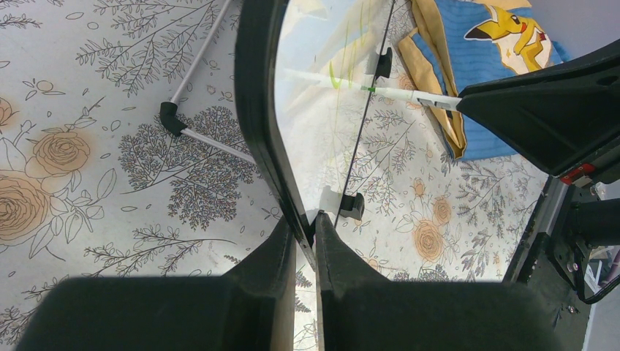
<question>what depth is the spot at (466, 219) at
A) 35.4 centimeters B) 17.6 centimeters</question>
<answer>A)</answer>
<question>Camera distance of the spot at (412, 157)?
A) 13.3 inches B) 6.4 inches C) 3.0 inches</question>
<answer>A)</answer>
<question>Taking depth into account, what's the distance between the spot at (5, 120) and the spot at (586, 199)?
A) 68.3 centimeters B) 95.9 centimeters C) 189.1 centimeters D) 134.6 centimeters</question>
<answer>A)</answer>
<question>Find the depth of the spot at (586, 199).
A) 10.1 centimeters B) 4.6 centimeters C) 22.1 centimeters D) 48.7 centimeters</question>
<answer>D)</answer>
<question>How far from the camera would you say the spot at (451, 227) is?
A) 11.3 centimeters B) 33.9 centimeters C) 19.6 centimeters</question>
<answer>B)</answer>
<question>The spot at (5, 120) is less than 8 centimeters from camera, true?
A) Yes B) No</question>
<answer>B)</answer>
